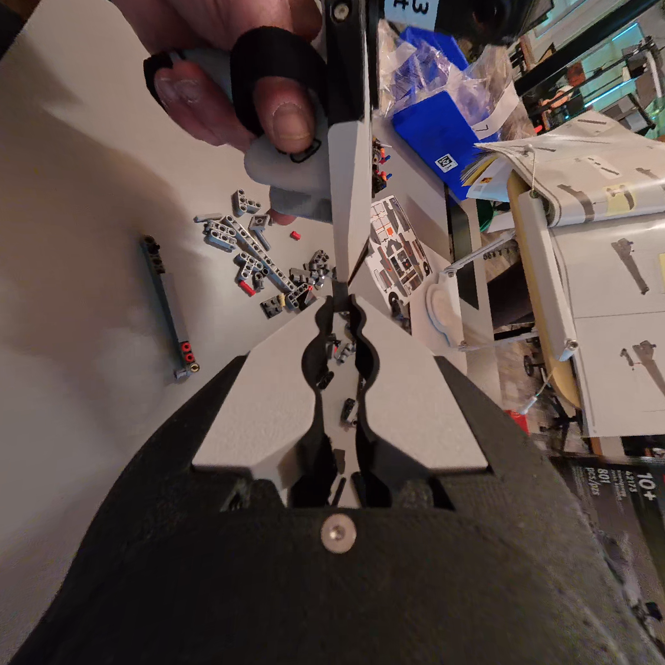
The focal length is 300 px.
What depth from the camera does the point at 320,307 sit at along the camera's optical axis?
0.392 feet

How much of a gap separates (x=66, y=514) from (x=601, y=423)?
460 millimetres

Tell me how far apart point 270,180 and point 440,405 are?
0.126 metres

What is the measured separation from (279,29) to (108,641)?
17.8 centimetres

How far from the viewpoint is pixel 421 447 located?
6.7 centimetres

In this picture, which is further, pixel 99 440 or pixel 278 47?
pixel 99 440

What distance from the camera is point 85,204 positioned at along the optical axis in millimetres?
201

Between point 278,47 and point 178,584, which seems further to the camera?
point 278,47

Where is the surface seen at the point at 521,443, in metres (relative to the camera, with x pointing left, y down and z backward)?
(-0.044, 0.025, -0.068)

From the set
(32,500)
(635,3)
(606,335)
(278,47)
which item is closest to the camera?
(278,47)

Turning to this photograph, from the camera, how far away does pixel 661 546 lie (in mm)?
329

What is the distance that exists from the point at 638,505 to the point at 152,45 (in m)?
0.612

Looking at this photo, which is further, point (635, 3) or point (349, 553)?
point (635, 3)

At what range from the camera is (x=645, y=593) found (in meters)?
0.332

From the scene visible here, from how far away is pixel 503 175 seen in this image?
47.5 cm

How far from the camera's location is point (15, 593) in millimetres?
152

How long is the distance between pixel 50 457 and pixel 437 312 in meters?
0.454

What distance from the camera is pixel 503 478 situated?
61 millimetres

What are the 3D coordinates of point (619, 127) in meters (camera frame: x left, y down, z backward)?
(-0.414, -0.294, -0.405)

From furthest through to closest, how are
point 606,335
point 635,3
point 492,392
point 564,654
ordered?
1. point 635,3
2. point 492,392
3. point 606,335
4. point 564,654

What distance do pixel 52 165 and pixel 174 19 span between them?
0.123 metres

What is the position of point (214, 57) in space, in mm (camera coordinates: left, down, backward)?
(56, -133, -143)

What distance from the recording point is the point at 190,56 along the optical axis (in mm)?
145
